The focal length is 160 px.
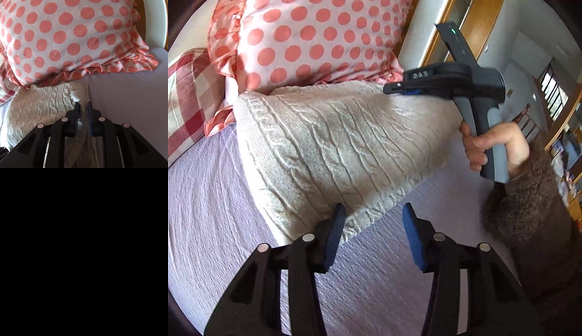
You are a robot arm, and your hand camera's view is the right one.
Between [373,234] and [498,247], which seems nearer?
[373,234]

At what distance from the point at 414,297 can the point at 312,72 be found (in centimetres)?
33.9

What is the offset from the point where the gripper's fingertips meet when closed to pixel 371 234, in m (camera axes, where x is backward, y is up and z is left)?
(-0.004, -0.024, 0.003)

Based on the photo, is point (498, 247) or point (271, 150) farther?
point (498, 247)

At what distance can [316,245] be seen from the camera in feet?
0.230

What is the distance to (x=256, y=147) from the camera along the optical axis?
0.099m

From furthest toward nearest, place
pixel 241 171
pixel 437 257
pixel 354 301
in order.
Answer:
pixel 241 171, pixel 354 301, pixel 437 257

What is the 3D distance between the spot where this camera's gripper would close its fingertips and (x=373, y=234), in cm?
2.5

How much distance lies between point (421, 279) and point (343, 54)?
0.355m

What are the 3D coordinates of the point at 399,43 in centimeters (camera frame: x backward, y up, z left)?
(-41.8, 43.5, -8.7)

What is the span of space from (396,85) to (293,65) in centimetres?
16.4

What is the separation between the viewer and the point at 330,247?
0.074 meters

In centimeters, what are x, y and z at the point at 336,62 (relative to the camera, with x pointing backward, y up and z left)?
(-24.0, 19.8, 7.0)

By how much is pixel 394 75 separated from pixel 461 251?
1.570ft

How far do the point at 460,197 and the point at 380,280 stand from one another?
6.10 inches

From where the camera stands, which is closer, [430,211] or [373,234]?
[373,234]

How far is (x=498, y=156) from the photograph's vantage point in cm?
13.8

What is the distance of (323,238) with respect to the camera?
0.075 metres

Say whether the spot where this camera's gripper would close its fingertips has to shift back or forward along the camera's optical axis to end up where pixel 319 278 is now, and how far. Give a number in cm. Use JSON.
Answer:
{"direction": "back", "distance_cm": 3.2}

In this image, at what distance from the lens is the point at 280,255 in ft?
0.204

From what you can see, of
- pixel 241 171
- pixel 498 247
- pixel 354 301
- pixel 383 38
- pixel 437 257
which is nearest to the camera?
pixel 437 257

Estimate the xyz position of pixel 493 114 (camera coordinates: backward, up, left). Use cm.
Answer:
(-13.3, 6.2, -13.3)

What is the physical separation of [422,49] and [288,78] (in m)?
0.601

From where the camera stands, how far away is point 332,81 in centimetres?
29.8

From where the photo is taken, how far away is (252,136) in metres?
0.103

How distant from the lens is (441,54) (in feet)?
3.465

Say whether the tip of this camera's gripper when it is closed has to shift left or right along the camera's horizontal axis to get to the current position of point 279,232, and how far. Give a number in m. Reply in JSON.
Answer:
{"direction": "left", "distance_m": 0.063}
